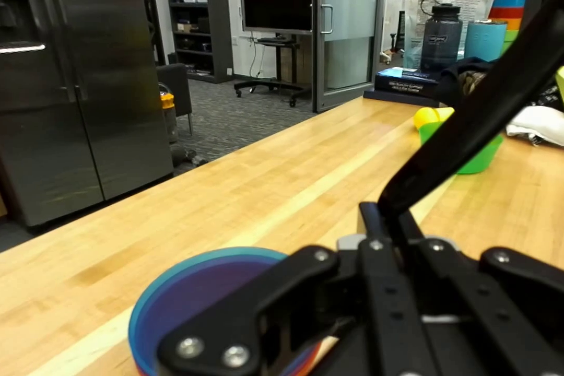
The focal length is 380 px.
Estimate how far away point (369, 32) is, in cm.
454.2
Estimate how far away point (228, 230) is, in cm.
43.2
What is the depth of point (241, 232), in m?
0.430
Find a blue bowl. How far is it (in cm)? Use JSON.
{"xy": [203, 289], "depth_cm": 24.9}
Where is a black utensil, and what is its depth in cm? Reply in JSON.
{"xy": [485, 104], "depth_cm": 10.4}
